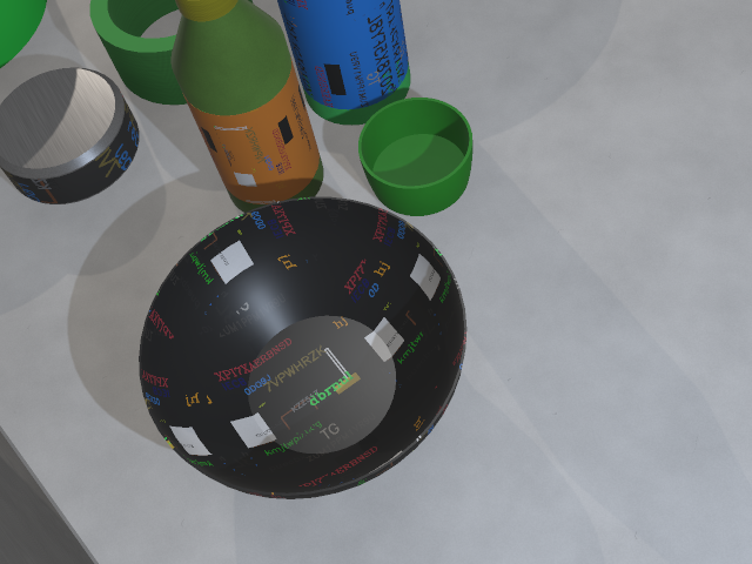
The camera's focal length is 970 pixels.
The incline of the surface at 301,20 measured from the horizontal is 90 degrees.
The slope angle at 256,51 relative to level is 62 degrees.
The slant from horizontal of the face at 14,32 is 87 degrees.
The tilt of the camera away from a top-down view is 31 degrees.
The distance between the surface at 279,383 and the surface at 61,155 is 192 mm.
